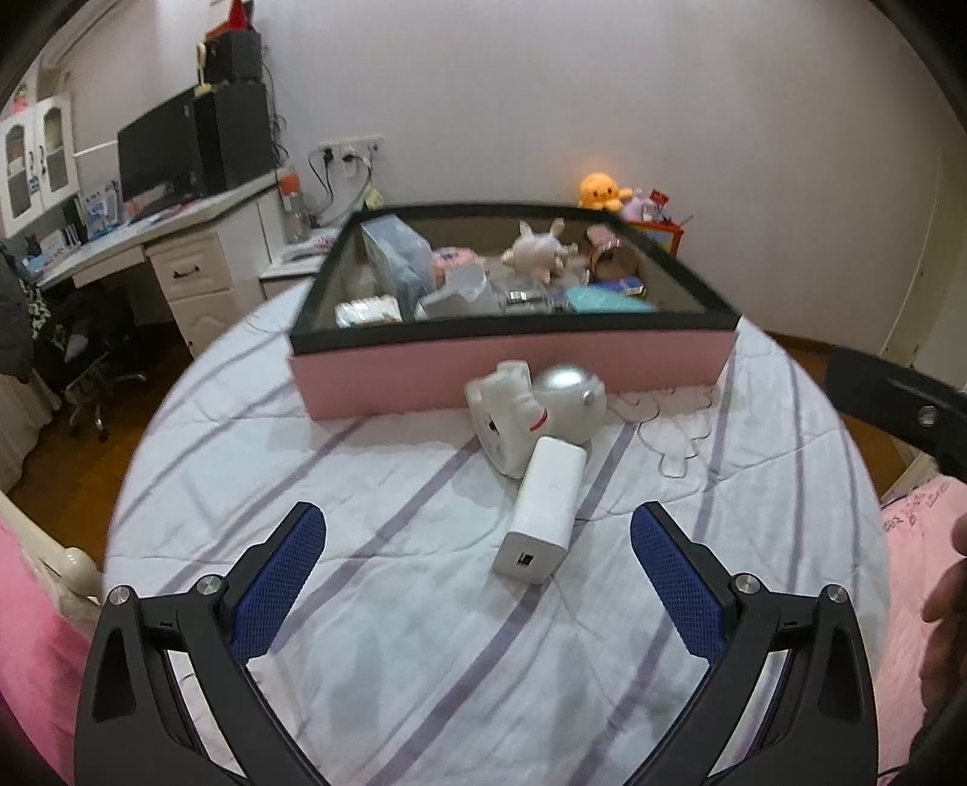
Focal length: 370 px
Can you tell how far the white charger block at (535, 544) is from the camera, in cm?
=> roughly 12.2 centimeters
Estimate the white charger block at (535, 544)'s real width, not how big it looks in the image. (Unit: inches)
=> roughly 0.9 inches
